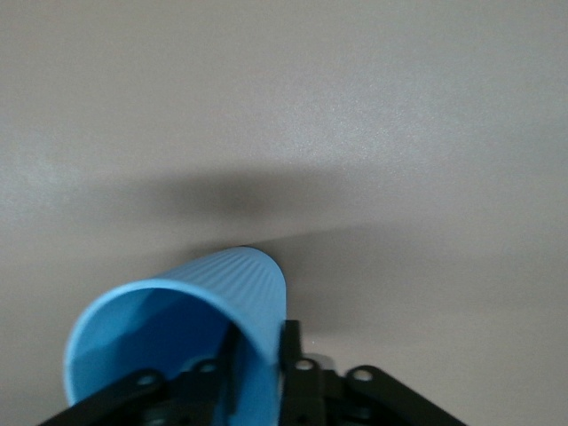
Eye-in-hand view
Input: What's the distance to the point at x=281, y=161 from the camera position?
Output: About 21.7 centimeters
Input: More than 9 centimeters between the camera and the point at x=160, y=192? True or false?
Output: True
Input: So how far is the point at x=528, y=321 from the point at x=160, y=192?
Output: About 25.8 centimeters
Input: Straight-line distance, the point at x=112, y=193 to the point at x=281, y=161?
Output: About 11.3 centimeters
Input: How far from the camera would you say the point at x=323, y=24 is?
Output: About 20.4 centimeters
